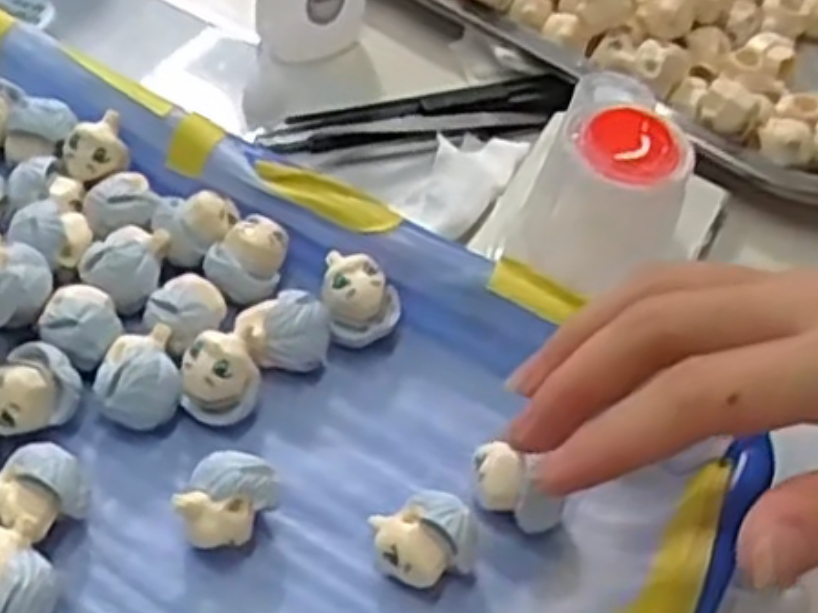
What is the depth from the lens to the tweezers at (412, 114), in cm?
43.6
